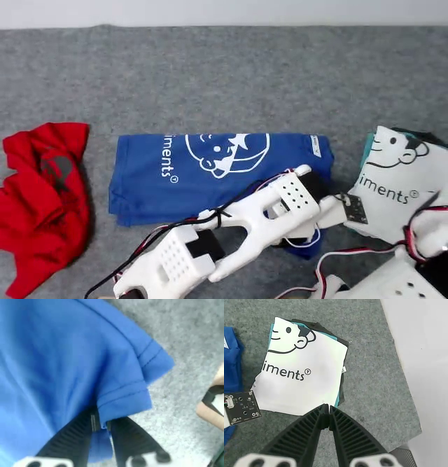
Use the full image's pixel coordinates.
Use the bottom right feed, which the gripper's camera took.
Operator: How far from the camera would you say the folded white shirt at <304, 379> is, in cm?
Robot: Measured from the camera, the folded white shirt at <304, 379> is 29.8 cm away.
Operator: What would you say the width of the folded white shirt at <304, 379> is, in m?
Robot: The span of the folded white shirt at <304, 379> from edge to edge is 0.139 m.
